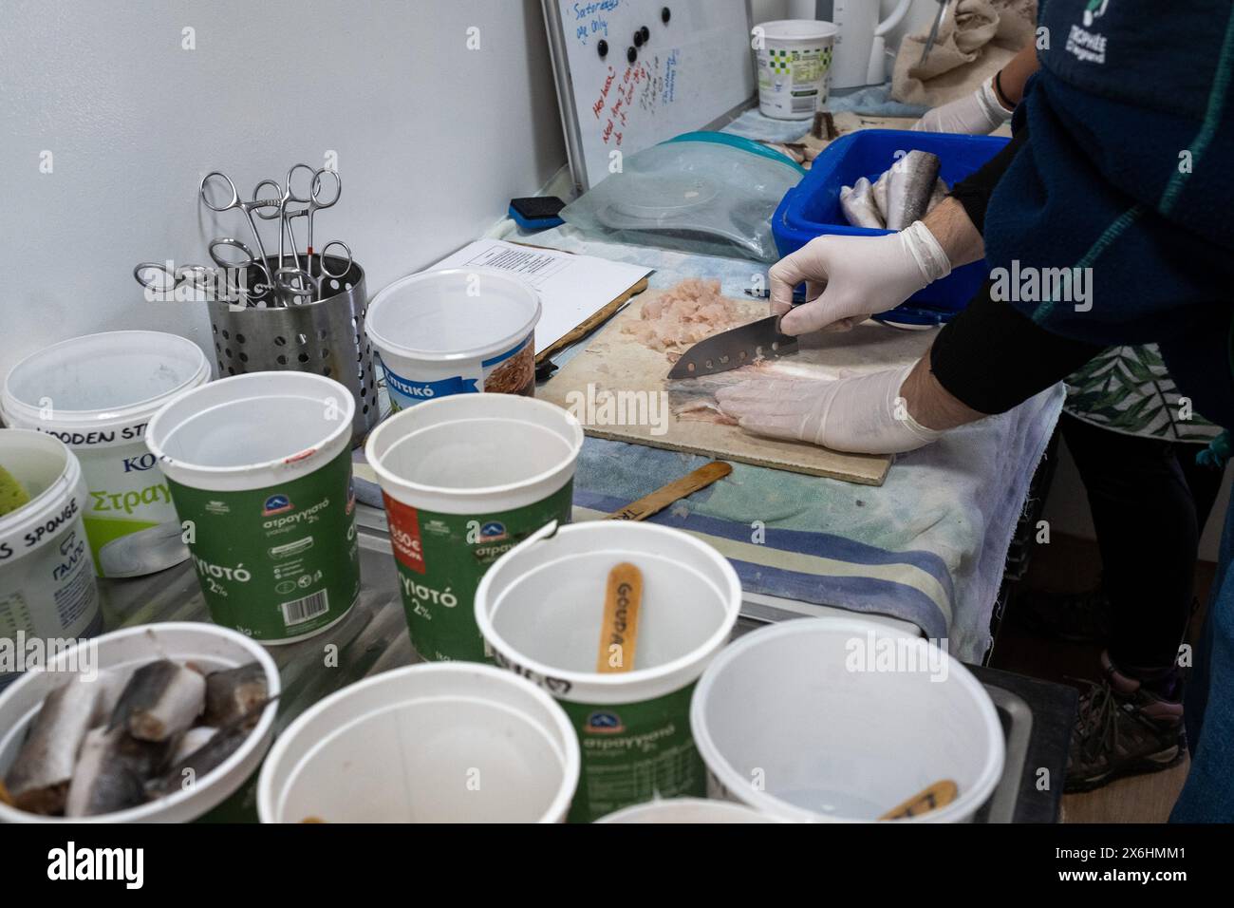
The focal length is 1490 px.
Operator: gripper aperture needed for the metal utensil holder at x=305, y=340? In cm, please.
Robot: It measures about 9.8 cm.
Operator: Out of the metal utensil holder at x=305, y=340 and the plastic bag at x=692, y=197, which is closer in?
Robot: Should be the metal utensil holder.
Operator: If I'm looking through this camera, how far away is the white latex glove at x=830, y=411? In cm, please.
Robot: The camera is 135.3 cm from the white latex glove at x=830, y=411.
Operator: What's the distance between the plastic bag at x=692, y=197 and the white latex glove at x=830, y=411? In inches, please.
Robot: About 19.4 in.
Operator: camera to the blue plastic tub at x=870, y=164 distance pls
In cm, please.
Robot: Close to 176.2 cm.
